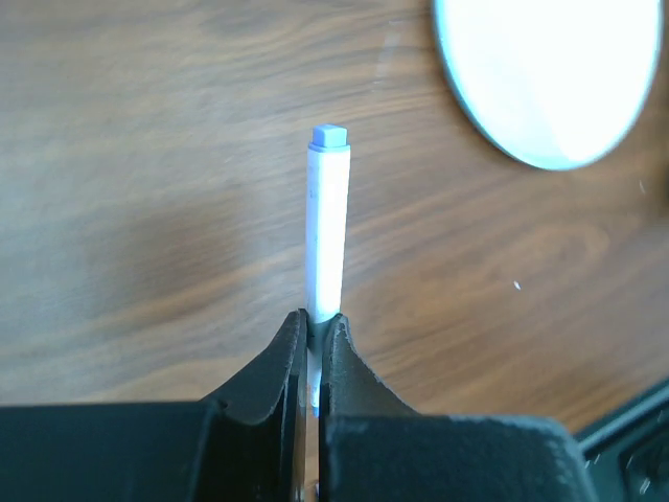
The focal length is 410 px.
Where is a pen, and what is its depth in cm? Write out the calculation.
Position in the image: (326, 224)
Edges: (305, 269), (342, 270)
Size in the image = sqrt((342 - 305)^2 + (270 - 269)^2) = 37 px
Real size: about 1.2 cm
Distance from the camera = focal length * real size / size in the image = 410 * 1.2 / 37 = 13.3 cm
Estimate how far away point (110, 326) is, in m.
0.206
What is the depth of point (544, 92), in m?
0.290
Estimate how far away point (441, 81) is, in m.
0.265
